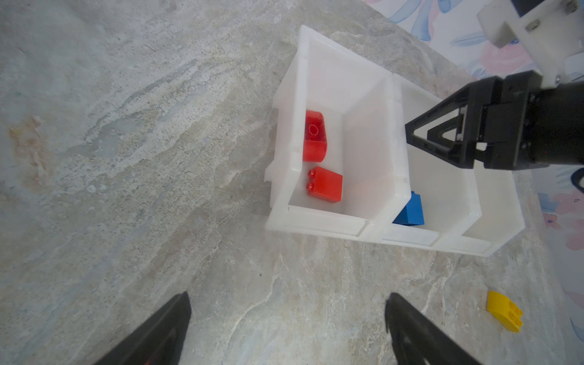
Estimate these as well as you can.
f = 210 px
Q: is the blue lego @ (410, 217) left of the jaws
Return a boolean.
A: False
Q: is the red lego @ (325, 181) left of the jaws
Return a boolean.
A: False
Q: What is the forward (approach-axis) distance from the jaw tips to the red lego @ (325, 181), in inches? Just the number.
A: 6.2
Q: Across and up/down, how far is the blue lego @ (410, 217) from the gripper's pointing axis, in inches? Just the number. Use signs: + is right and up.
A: (6.3, -2.5)
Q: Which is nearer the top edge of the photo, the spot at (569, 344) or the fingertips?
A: The fingertips
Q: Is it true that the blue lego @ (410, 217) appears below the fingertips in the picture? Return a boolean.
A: False
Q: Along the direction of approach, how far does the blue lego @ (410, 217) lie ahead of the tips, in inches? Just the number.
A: 6.1
